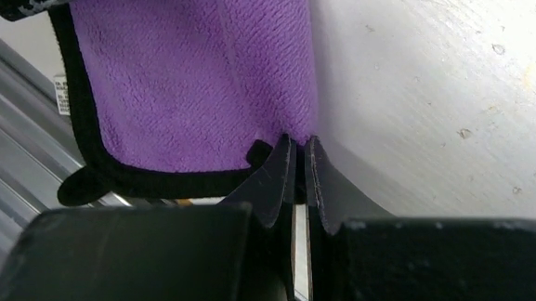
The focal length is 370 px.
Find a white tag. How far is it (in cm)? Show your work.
Location: (60, 95)
Opposite edges: (59, 75), (64, 114)
Size in pixels = √((64 − 59)² + (114 − 75)²) = 39 px
Physical size ≈ 2.1 cm
Depth = focal length × physical size ÷ size in pixels = 370 × 2.1 ÷ 39 = 19.9 cm
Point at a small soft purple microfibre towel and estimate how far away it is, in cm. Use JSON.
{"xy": [195, 43], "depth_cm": 14.8}
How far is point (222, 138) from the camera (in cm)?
15.1
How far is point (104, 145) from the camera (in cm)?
16.3
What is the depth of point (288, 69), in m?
0.132
